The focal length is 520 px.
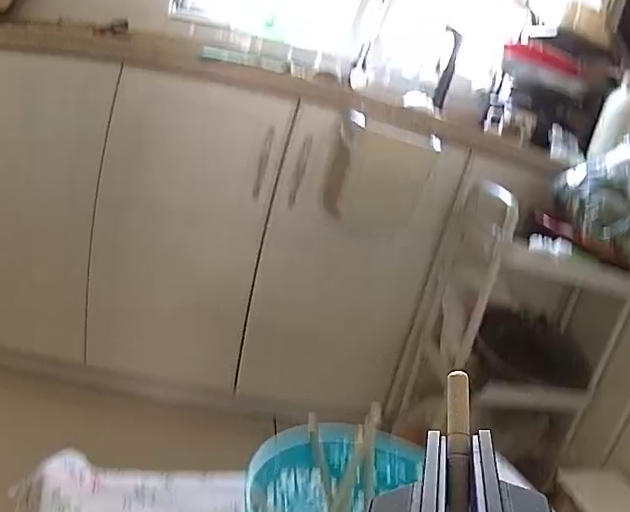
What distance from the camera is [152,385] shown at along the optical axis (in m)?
1.163

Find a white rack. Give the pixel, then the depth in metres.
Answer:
(536, 308), 1.109 metres

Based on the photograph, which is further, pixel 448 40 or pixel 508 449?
pixel 448 40

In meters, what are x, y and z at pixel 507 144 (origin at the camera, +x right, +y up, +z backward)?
(0.402, 0.246, -1.046)

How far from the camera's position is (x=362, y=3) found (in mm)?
1470

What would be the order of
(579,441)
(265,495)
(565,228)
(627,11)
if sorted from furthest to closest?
(627,11) > (579,441) > (565,228) > (265,495)

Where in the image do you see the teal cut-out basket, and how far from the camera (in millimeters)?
[301,494], 267 millimeters

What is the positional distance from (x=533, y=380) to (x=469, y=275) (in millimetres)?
262

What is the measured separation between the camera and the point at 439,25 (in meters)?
1.517

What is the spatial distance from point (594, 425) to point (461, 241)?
0.504 metres

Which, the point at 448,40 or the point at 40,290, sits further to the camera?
the point at 448,40

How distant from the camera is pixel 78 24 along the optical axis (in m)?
1.345

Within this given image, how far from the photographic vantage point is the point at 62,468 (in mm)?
392

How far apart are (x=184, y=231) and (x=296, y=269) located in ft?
0.822

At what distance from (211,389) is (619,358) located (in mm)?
919

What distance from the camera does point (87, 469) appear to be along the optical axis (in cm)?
40.2

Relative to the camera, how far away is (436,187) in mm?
1065

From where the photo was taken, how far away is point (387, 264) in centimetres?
111.0

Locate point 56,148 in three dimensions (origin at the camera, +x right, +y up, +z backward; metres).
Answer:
(-0.548, 0.229, -0.972)
